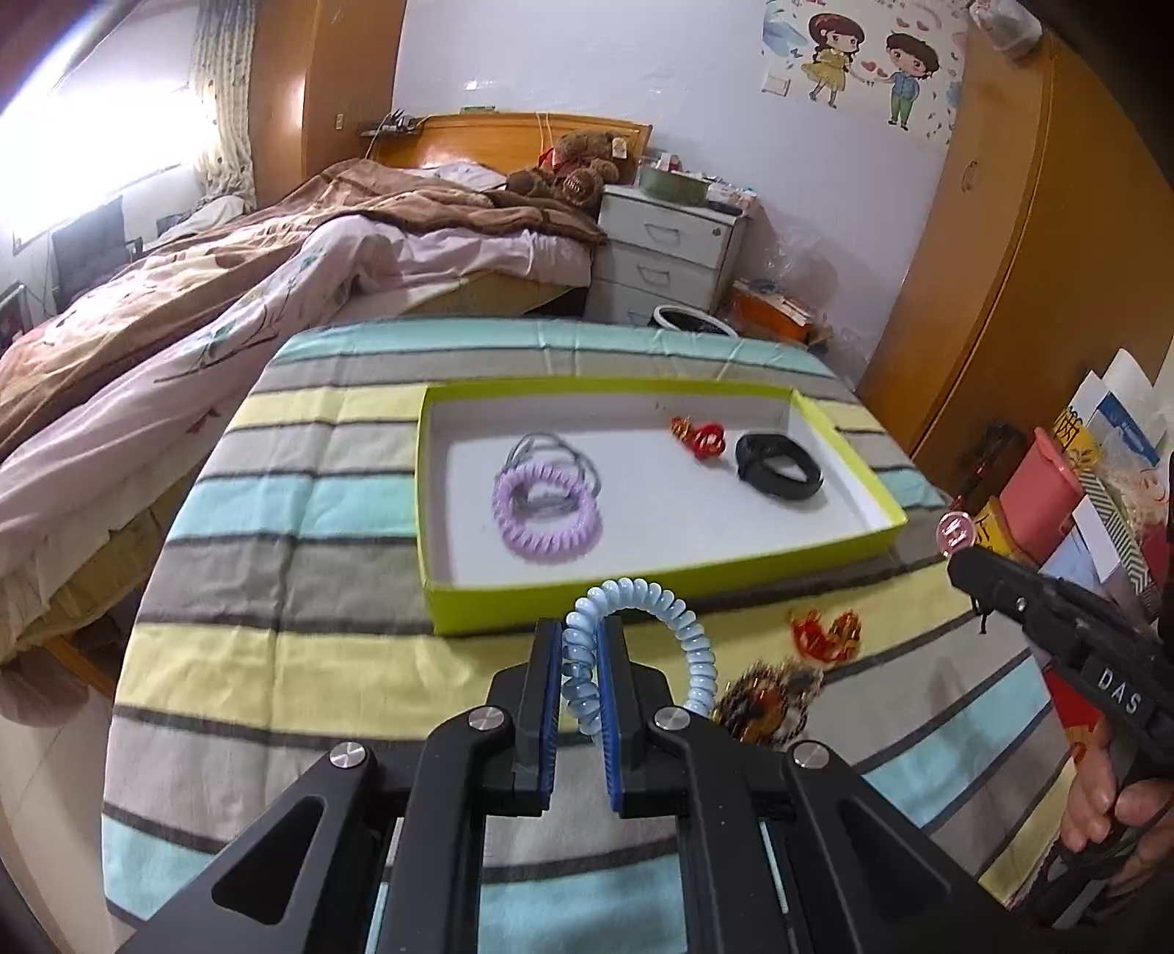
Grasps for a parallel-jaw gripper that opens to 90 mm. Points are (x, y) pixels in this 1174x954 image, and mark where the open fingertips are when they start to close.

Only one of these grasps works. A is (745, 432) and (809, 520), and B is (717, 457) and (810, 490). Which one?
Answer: A

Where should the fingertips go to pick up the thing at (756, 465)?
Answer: [[729, 478], [825, 489]]

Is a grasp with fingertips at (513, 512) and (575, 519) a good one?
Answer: No

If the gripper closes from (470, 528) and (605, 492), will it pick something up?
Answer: Yes

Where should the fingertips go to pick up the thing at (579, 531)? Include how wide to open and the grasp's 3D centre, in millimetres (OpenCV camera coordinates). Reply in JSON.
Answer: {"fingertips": [[473, 506], [616, 525]], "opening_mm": 74, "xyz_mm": [-20, 1, 230]}

